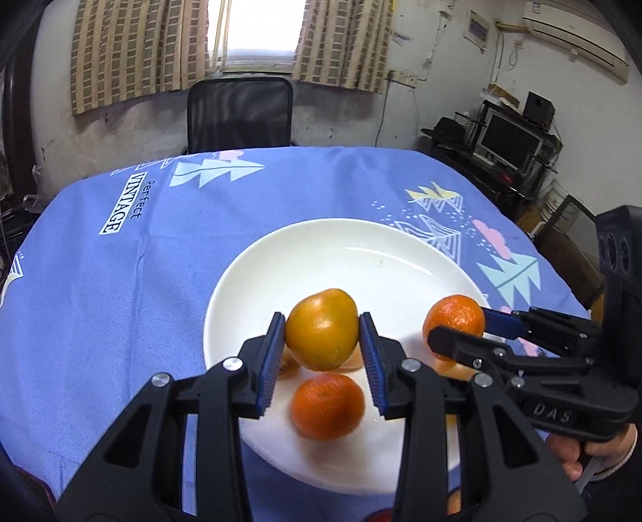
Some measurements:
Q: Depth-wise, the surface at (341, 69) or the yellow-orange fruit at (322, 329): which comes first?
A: The yellow-orange fruit at (322, 329).
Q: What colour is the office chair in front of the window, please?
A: It is black.
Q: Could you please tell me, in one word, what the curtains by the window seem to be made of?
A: Fabric
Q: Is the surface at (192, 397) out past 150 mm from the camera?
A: No.
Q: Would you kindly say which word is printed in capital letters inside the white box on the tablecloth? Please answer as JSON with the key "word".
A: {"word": "VINTAGE"}
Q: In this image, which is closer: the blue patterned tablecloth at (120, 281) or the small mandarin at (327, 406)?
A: The small mandarin.
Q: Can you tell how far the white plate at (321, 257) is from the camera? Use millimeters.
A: 250 mm.
